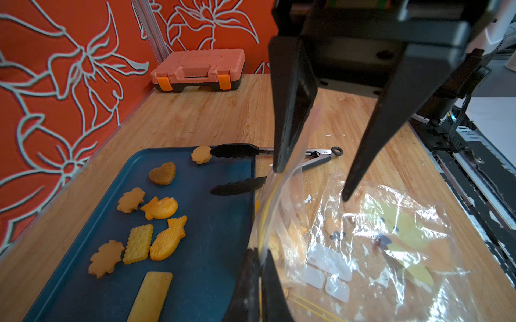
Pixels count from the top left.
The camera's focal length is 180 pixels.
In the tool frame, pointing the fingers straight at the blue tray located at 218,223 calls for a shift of 7 centimeters left and 13 centimeters down.
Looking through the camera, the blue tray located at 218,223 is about 28 centimeters away.
